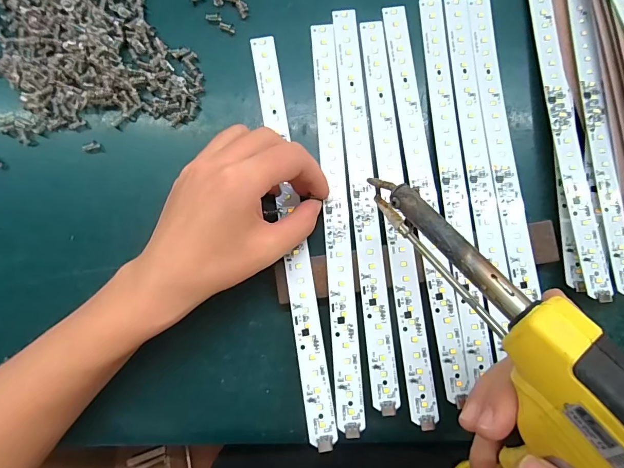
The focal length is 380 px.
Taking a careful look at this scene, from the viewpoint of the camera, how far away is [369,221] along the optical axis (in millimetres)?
259

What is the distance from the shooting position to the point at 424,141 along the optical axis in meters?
0.266

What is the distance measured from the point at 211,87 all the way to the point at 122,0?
92mm

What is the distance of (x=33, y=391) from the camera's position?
0.219 metres

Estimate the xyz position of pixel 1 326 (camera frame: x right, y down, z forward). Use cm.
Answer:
(-21.9, 6.6, 28.9)

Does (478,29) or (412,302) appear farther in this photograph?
(478,29)

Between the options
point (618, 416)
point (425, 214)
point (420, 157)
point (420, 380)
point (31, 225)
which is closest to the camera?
point (618, 416)

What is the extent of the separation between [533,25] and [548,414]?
27.2 cm

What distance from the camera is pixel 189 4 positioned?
0.293m

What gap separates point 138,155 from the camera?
291 millimetres

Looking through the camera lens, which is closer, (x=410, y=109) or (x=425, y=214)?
(x=425, y=214)

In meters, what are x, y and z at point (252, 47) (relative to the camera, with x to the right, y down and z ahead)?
(-0.043, -0.140, 0.287)

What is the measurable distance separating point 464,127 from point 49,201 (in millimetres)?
311

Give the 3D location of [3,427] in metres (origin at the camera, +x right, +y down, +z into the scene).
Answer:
(-0.163, 0.103, 0.217)

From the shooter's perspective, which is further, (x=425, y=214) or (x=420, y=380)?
(x=420, y=380)

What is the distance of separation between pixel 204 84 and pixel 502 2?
23.4 centimetres

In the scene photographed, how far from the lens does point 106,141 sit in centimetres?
29.3

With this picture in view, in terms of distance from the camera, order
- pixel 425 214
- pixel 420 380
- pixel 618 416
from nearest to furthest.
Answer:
1. pixel 618 416
2. pixel 425 214
3. pixel 420 380

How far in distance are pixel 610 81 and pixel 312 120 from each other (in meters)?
0.219

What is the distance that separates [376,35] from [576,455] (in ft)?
0.922

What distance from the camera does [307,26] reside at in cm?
28.6

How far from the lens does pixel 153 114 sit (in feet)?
0.945

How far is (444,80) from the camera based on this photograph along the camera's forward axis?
0.273 meters
